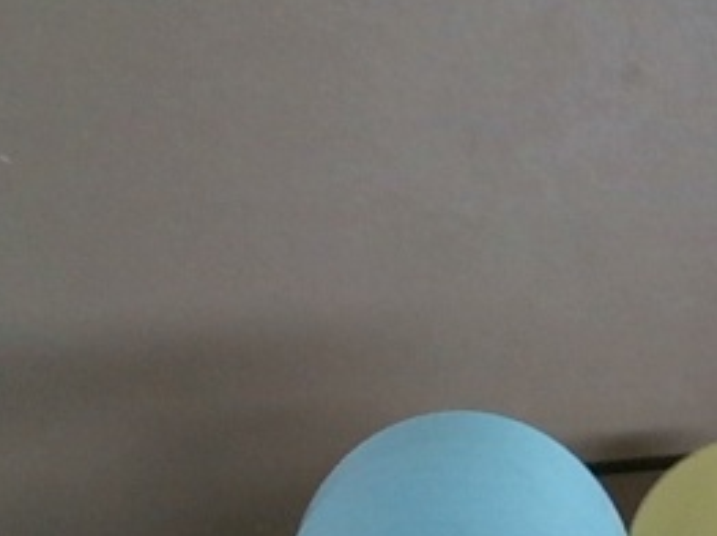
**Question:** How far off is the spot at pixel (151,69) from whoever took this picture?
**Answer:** ~38.2 cm

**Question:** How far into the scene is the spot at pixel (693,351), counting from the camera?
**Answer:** ~39.1 cm

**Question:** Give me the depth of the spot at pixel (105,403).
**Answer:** ~38.7 cm

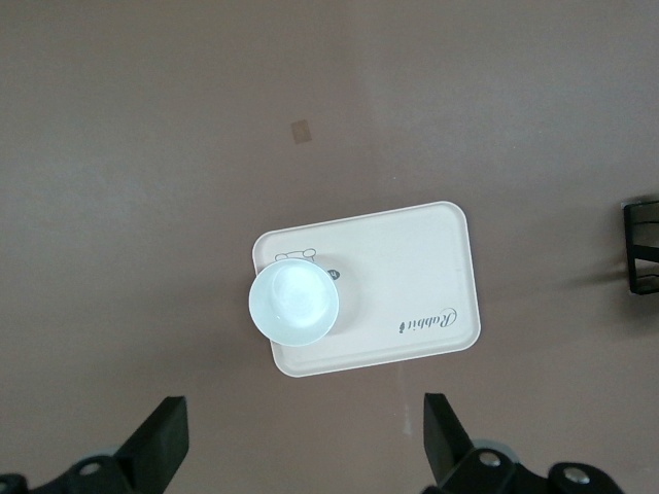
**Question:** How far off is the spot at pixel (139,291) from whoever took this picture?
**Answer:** ~58.7 cm

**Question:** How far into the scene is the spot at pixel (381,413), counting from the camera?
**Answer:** ~60.4 cm

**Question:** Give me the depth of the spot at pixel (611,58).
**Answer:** ~53.4 cm

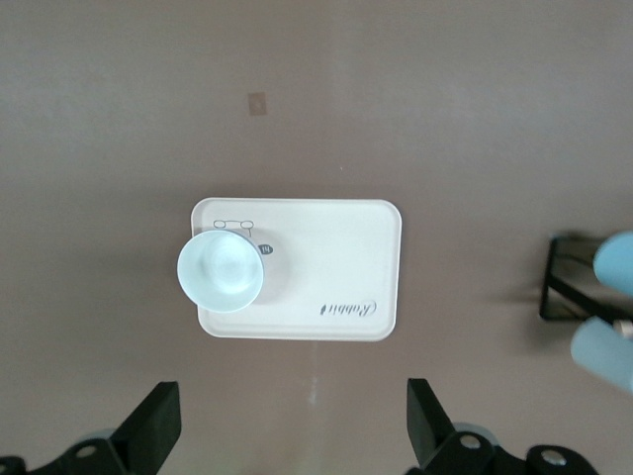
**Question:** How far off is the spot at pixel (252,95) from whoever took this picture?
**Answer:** ~52.3 cm

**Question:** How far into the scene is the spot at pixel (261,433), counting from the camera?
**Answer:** ~65.4 cm

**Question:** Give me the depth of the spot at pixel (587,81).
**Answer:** ~50.9 cm

